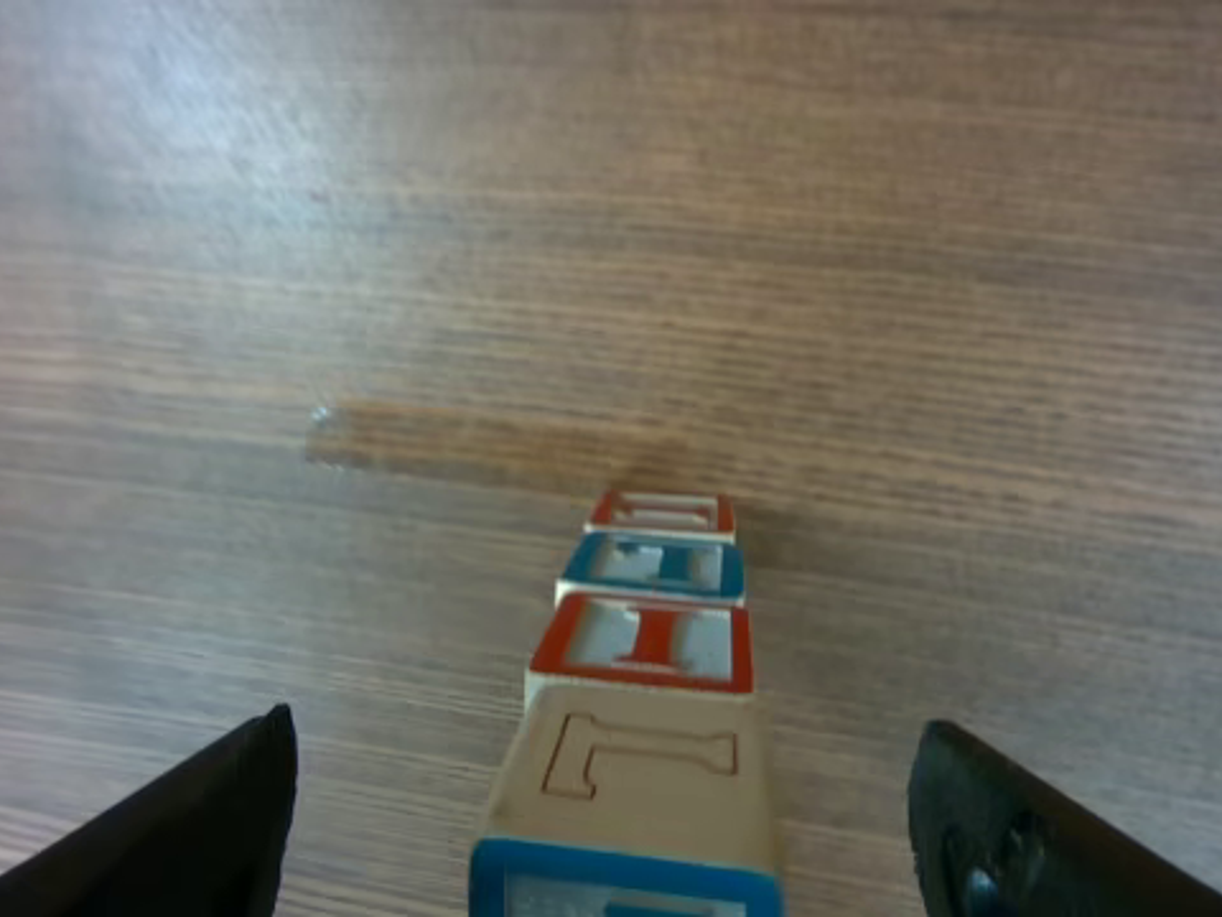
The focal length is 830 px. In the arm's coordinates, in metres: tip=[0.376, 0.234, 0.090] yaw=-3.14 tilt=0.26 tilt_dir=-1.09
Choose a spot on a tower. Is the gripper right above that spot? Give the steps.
Tower: at (637, 668)
Going straight down, the gripper lands at: (601, 760)
Gap right in the image ≈ 0.003 m
Gap up in the image ≈ 0.004 m
Image right, in the arm's axes = (cos(yaw), sin(yaw)) = (cos(-3.14), sin(-3.14)) = (-1.000, -0.002)
Image up, in the arm's axes = (-sin(yaw), cos(yaw)) = (0.002, -1.000)
Move = gap right · image right + gap up · image up = 0.003 · (-1.000, -0.002) + 0.004 · (0.002, -1.000) = (-0.003, -0.004) m
Goal = tip + move = (0.376, 0.234) + (-0.003, -0.004) = (0.373, 0.230) m
Length of the move = √((-0.003)² + (-0.004)²) = 0.005 m
Lined up (within 0.02 m)? 0.005 < 0.02, so yes
